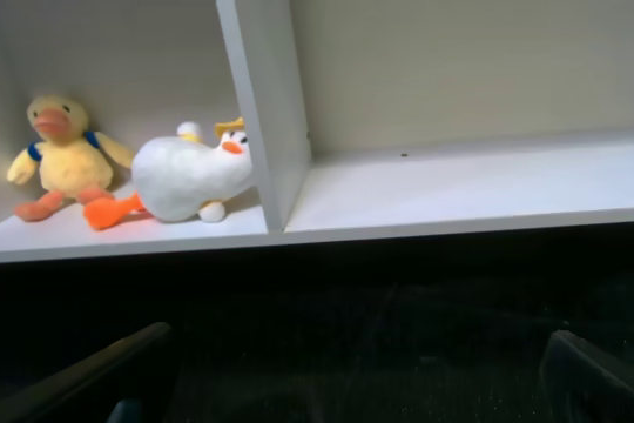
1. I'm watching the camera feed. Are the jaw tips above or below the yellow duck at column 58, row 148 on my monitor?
below
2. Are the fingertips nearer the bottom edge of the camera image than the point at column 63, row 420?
no
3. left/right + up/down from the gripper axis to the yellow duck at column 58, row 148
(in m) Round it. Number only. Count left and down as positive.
(+0.32, +0.05)
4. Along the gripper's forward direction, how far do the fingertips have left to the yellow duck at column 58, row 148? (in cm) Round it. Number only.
31
